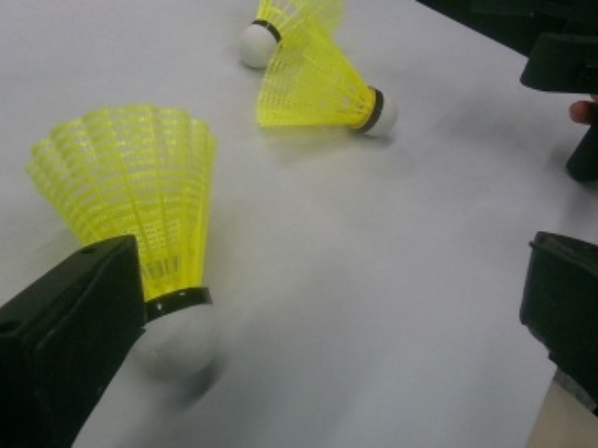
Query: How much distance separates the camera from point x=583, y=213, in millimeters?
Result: I'd say 261 millimeters.
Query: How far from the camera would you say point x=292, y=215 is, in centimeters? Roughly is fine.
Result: Approximately 20 centimeters.
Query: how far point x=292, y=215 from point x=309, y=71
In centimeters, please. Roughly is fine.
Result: About 7 centimeters, straight-line.
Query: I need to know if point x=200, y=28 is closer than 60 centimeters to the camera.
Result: yes
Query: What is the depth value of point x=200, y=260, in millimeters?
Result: 137 millimeters from the camera.
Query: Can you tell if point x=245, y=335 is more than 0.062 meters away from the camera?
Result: yes
